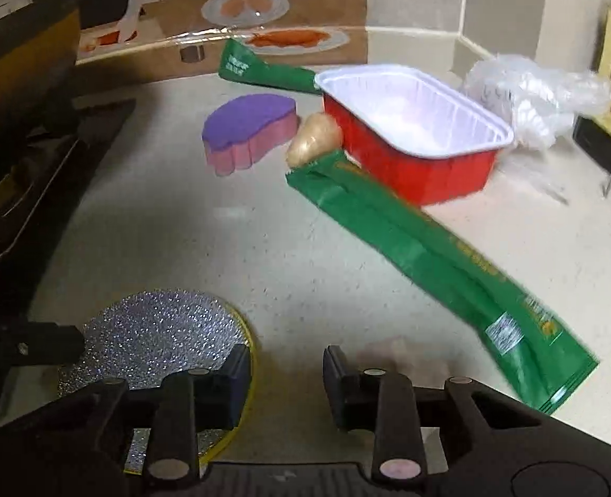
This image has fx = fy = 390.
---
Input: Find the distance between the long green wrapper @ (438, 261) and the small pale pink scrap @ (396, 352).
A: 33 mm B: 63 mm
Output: B
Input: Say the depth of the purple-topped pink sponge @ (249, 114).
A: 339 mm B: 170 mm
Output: A
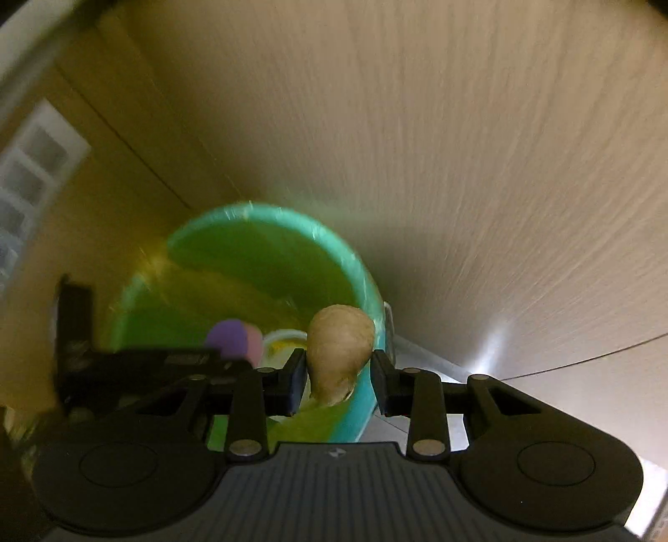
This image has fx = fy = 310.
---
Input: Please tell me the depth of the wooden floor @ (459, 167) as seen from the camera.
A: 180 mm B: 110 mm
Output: A
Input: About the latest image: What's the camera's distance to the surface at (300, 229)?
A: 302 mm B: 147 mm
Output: A
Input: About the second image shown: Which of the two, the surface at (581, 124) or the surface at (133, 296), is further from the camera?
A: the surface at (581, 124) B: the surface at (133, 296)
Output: B
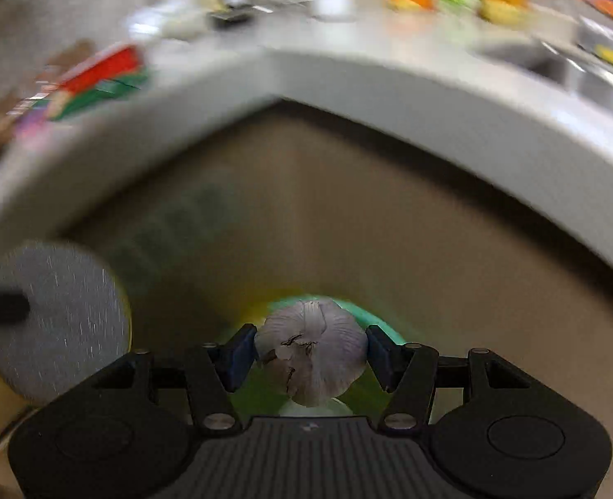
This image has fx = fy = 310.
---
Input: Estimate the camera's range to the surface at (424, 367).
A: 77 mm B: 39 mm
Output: A
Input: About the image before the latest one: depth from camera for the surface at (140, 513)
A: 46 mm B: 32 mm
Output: B
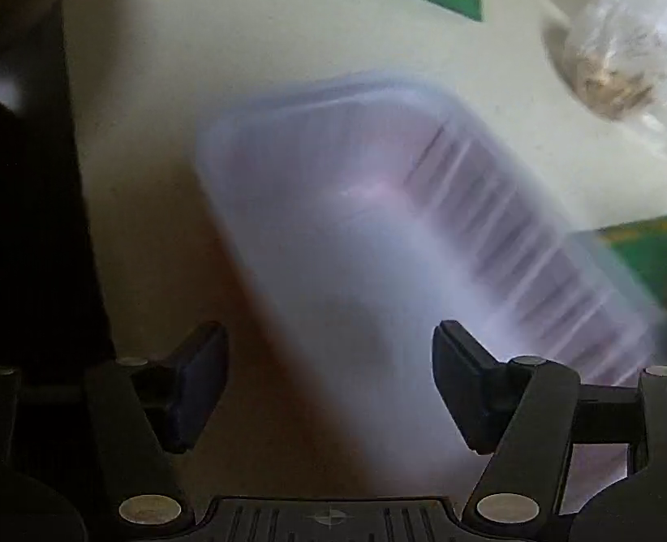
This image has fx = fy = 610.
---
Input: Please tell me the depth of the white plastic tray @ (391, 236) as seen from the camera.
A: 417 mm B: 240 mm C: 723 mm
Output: B
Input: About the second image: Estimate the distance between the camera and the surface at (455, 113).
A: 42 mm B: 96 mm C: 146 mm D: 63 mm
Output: C
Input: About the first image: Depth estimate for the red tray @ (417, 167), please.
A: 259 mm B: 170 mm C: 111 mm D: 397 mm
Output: A
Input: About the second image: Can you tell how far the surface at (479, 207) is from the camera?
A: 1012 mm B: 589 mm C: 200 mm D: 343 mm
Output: C
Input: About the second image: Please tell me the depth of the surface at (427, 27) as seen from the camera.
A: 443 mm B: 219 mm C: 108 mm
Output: C
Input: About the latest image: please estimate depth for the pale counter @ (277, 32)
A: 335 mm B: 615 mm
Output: A
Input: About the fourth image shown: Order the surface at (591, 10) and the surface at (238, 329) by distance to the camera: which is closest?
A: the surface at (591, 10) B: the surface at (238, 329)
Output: B
